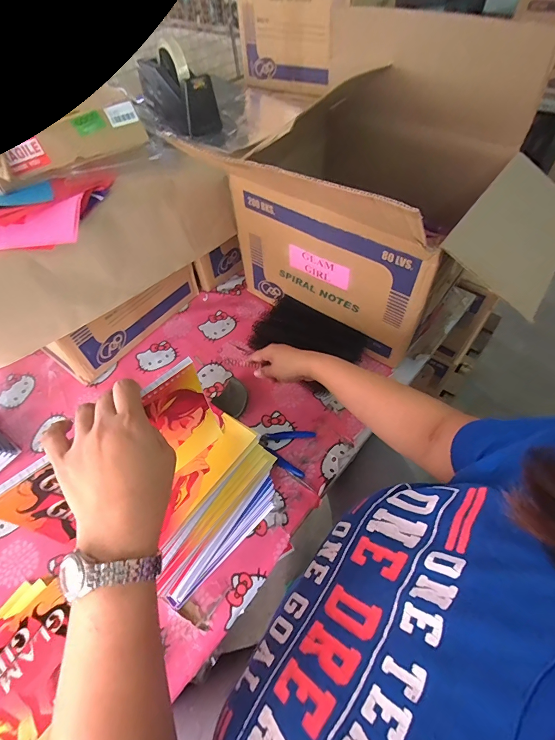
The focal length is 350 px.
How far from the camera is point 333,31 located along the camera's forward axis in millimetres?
653

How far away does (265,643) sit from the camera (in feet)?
0.930

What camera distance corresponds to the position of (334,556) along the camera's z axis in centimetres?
31.0

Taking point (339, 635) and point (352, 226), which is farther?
point (352, 226)

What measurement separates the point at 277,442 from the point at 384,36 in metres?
0.744

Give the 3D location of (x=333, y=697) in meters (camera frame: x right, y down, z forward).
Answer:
(0.034, 0.198, 0.213)

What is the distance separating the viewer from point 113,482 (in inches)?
9.97

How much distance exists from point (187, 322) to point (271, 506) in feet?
1.511

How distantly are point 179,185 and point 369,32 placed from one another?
0.434 metres

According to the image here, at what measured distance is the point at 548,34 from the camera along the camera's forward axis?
454 millimetres

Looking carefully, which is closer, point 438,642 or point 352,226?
point 438,642

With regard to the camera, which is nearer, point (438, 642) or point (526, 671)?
point (526, 671)

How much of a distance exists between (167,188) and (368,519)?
2.001 ft

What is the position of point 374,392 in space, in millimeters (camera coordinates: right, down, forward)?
(135, 31, 491)

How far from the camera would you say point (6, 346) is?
52.2cm

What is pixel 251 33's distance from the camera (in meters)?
0.801

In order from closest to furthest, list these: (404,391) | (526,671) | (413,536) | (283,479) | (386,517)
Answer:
(526,671) < (413,536) < (386,517) < (404,391) < (283,479)

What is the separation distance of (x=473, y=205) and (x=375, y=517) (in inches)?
31.25

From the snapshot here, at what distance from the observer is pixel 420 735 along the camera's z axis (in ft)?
0.565

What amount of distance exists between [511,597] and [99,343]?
0.716 m

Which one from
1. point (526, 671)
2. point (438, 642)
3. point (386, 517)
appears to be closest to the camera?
point (526, 671)

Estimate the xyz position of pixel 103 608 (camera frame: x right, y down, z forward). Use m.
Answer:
(-0.113, 0.155, 0.229)

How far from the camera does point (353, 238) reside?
57.0 cm
